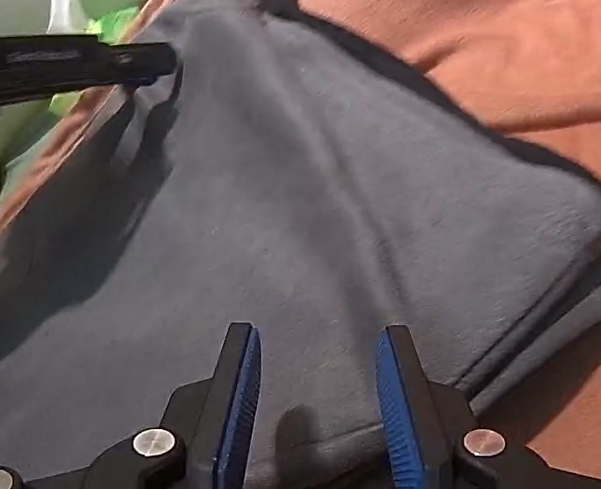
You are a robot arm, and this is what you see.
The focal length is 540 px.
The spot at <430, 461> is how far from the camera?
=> About 3.1 in.
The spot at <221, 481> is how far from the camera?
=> About 3.1 in.
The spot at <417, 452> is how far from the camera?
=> About 3.2 in.
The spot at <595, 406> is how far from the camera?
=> About 5.6 in.
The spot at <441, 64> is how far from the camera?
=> About 10.9 in.
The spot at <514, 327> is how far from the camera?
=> About 5.1 in.
